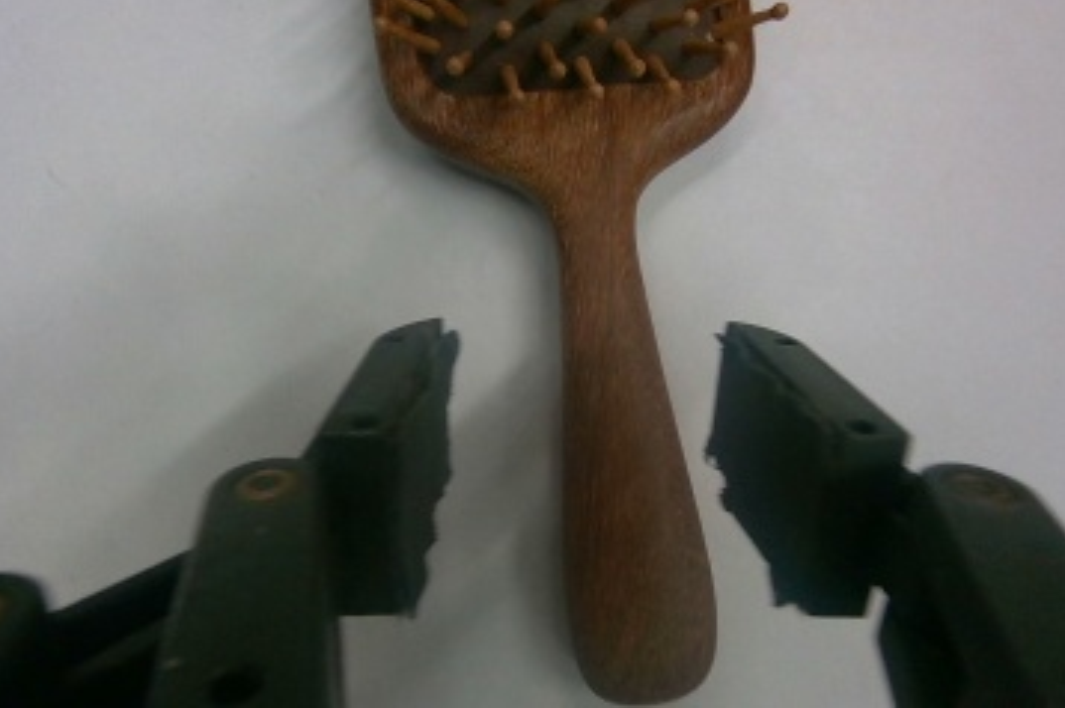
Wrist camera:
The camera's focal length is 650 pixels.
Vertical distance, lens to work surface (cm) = 14.6
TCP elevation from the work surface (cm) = 3.3
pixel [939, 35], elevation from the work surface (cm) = 0.0
